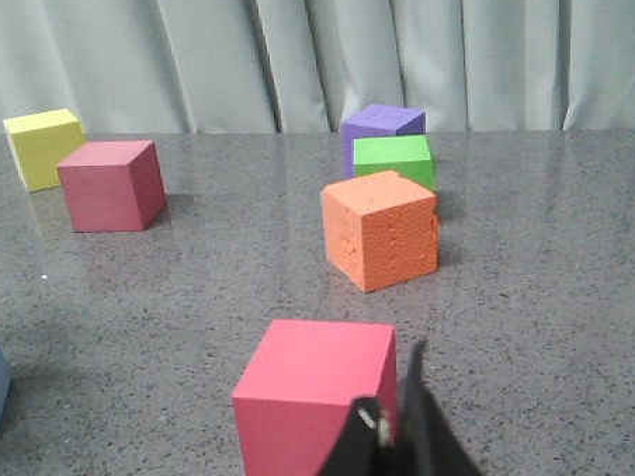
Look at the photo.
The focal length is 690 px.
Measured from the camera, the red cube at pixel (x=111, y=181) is 567 millimetres away.
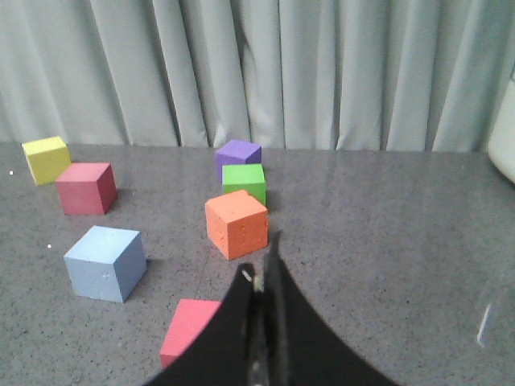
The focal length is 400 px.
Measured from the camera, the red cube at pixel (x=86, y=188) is 584 millimetres away.
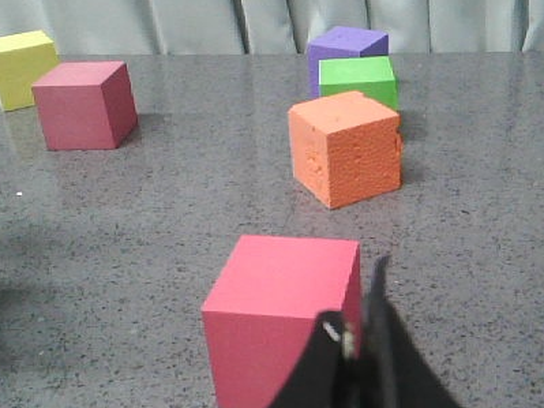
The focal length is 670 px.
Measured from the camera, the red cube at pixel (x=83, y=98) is 566 millimetres away.
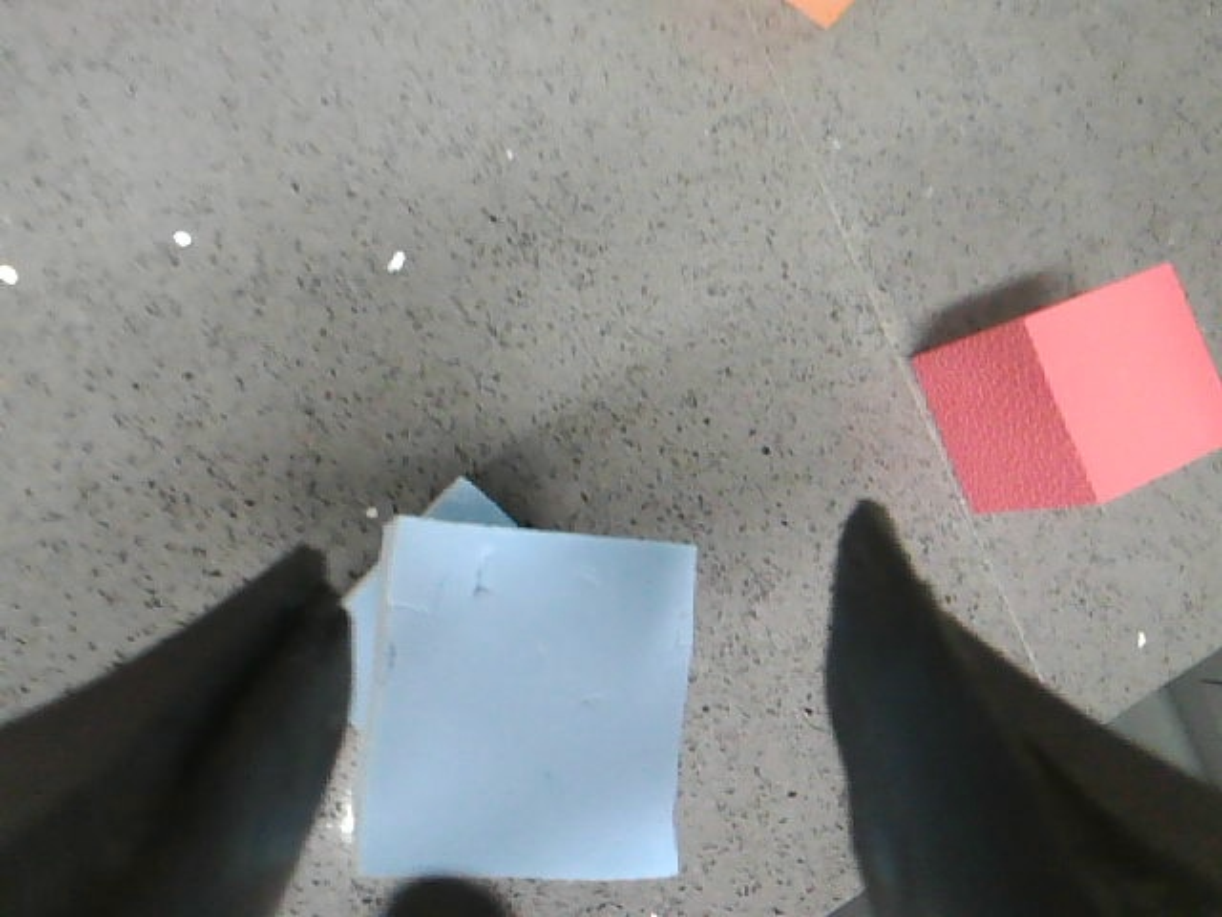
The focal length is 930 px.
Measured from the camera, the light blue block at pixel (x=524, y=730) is 171 millimetres away.
